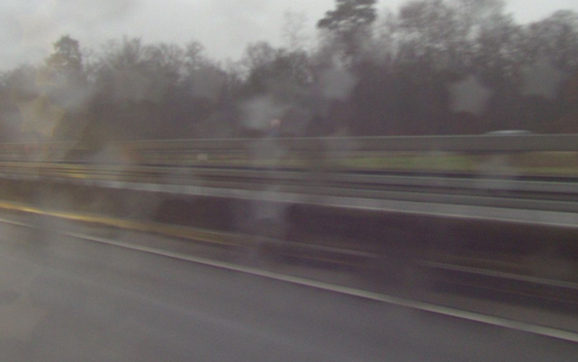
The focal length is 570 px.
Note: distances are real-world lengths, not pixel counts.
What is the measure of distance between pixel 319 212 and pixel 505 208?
3300 millimetres

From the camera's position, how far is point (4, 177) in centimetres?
1670

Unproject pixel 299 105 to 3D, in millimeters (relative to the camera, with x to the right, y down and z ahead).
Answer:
(1038, -7231, 55707)

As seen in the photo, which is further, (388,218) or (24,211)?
(24,211)

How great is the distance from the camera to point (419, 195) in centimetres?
716

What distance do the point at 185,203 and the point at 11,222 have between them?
3.21 meters

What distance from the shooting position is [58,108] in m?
66.3

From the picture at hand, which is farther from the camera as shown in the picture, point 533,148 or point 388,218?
point 388,218

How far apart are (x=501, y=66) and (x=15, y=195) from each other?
1218cm

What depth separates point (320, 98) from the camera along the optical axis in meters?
70.0

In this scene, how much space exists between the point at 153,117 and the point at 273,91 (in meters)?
13.0

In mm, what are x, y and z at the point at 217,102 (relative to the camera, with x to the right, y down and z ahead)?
(-8576, -9150, 67828)

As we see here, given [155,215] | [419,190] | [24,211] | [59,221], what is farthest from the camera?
[24,211]

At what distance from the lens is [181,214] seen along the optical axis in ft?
31.3

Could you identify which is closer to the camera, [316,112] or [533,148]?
[533,148]

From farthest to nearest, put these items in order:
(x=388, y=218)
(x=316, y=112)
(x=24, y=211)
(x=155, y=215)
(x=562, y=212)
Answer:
(x=316, y=112) → (x=24, y=211) → (x=155, y=215) → (x=388, y=218) → (x=562, y=212)

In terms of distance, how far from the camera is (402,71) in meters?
49.4

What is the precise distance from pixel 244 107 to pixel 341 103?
10.7 metres

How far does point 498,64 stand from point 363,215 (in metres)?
3.22

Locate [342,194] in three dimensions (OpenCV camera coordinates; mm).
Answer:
(745, 173, 7932)

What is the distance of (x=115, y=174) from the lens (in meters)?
12.0

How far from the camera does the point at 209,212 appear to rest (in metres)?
9.42

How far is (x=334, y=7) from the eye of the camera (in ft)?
6.05
